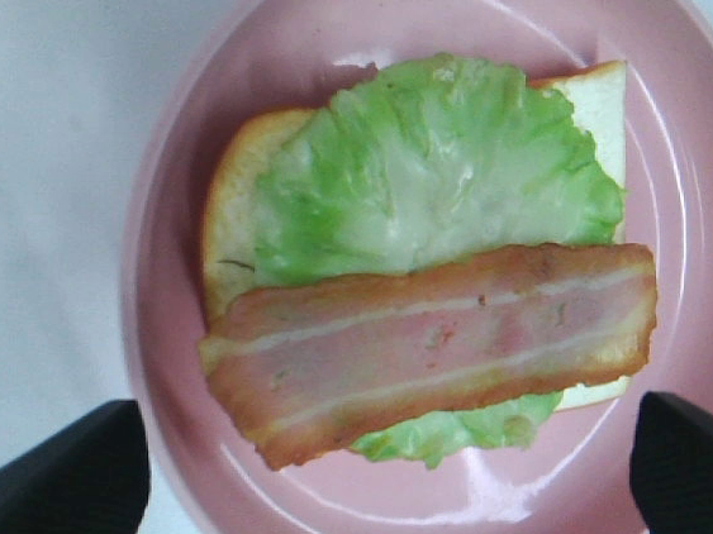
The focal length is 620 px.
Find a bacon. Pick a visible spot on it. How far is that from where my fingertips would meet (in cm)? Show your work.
Where the fingertips would meet: at (389, 440), depth: about 12.1 cm
Bacon: at (318, 366), depth: about 16.1 cm
Ahead = object depth - fingertip depth = 16.1 - 12.1 = 4.0 cm
Right of the fingertips: about -1.8 cm
Down from the fingertips: about -0.8 cm
Distance = sqrt(ahead^2 + right^2 + down^2) = sqrt(4.0^2 + (-1.8)^2 + (-0.8)^2) = 4.5 cm
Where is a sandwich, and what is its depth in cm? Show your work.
Pixel: (413, 247)
Edge pixels: (391, 66), (448, 454)
Apparent size = sqrt((448 - 391)^2 + (454 - 66)^2) = 392 px
Actual size: about 11.0 cm
Depth = focal length * actual size / apparent size = 620 * 11.0 / 392 = 17.4 cm
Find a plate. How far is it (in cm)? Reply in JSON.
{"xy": [507, 525], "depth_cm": 22.1}
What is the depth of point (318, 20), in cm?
15.9
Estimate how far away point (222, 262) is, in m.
0.150
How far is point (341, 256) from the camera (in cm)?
15.8
